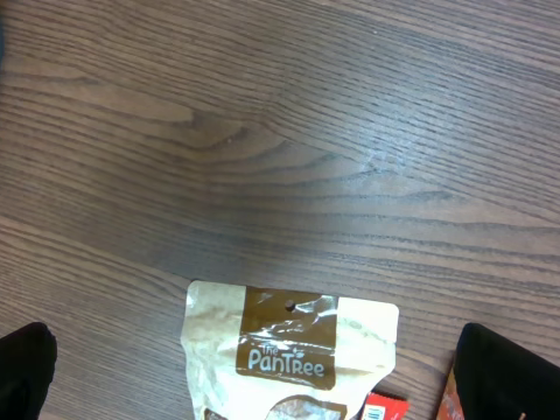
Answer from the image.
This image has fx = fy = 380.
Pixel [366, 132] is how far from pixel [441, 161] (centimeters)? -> Best guess: 5.5 centimeters.
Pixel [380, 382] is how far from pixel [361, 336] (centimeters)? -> Best guess: 4.7 centimeters.
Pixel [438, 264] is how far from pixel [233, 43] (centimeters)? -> Best guess: 21.1 centimeters.
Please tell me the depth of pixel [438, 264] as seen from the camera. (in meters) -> Close to 0.280 meters.
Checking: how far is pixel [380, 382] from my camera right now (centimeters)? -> The depth is 29.7 centimeters.
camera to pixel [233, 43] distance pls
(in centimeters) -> Depth: 25.5 centimeters.
